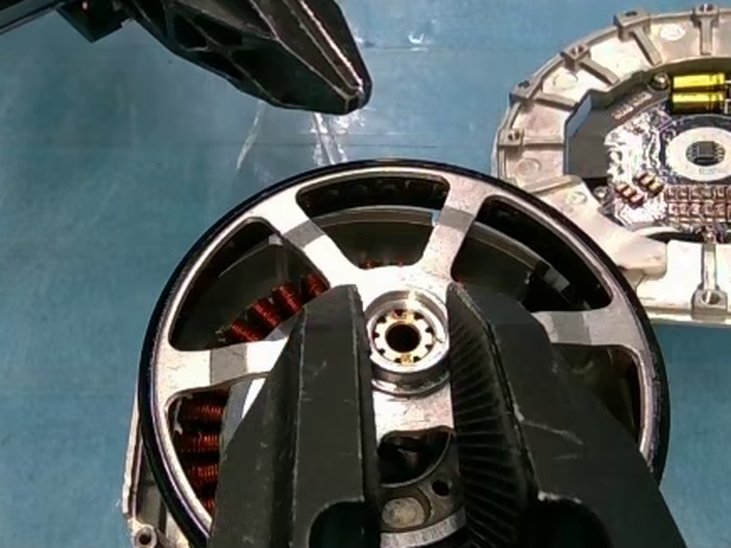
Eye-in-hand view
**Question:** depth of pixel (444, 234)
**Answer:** About 11.9 cm.

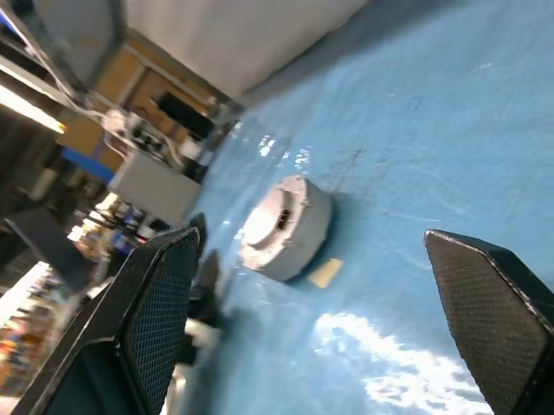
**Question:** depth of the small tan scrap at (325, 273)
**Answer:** About 25.7 cm.

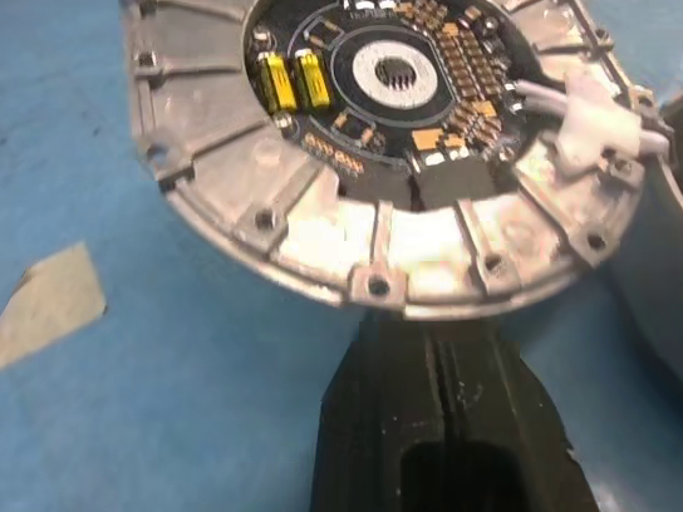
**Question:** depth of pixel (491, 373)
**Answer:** About 6.8 cm.

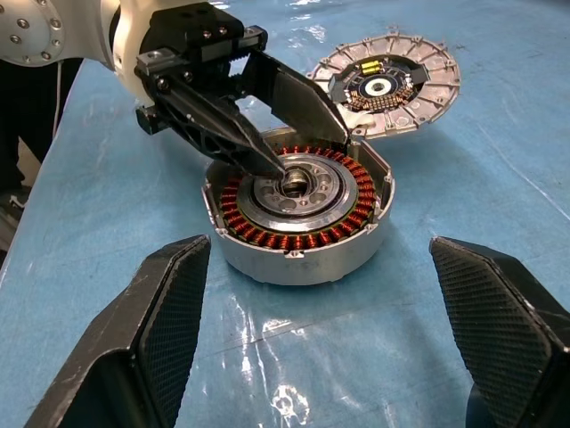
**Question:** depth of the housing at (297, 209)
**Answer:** About 16.4 cm.

